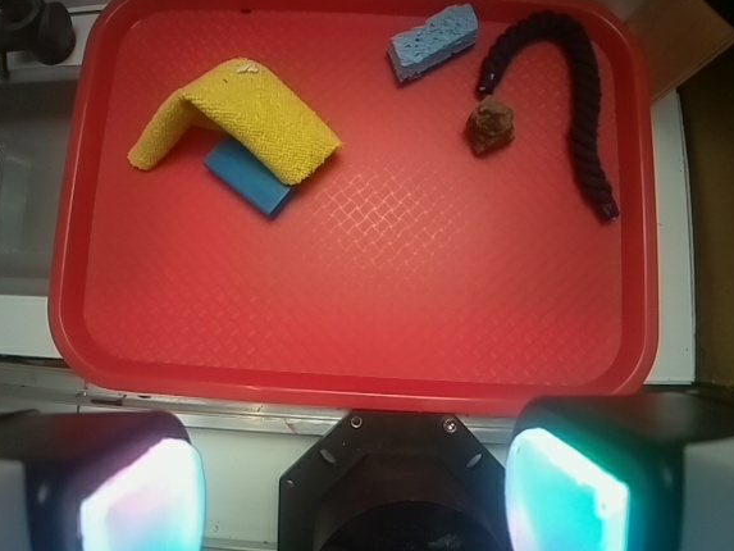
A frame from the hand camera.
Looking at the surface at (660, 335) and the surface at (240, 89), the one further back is the surface at (660, 335).
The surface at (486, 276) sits 0.298 m from the camera.
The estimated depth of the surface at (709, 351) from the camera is 0.296 m.
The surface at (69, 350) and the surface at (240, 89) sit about 0.209 m from each other.
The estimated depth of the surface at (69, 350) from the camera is 0.268 m.
